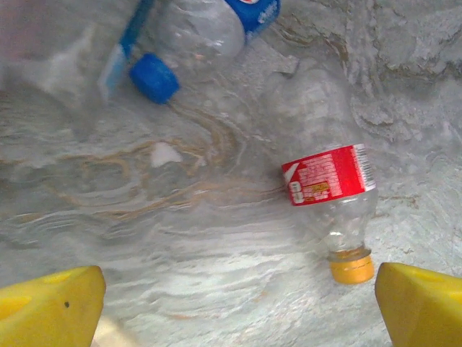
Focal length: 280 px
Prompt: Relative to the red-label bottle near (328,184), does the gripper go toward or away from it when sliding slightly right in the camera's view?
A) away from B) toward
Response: B

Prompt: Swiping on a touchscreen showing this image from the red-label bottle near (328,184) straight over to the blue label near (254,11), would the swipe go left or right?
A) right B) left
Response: B

